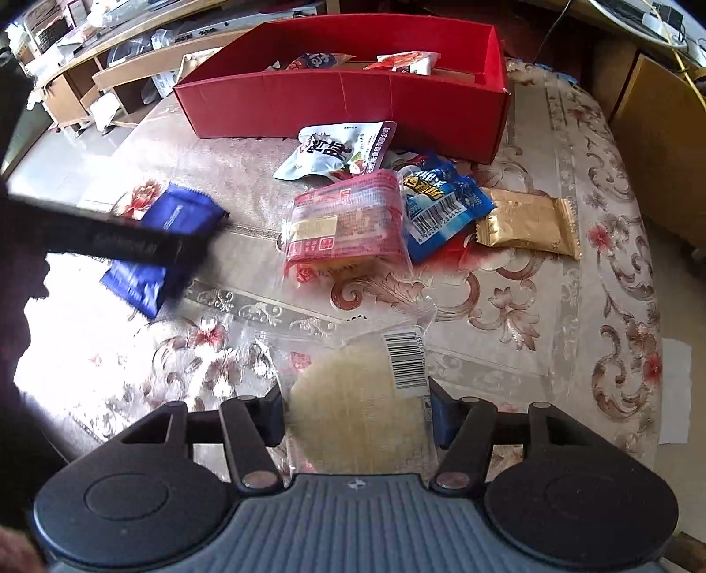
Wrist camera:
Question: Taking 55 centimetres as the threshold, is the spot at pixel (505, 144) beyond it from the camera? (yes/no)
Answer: No

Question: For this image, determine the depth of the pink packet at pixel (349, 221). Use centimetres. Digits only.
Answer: 17

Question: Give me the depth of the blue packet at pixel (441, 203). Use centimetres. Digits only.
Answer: 19

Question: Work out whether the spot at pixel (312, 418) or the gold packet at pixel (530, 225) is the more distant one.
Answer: gold packet at pixel (530, 225)

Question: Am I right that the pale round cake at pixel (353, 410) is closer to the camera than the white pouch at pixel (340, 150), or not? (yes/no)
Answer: Yes

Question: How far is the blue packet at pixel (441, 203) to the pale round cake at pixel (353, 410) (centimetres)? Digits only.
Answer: 14

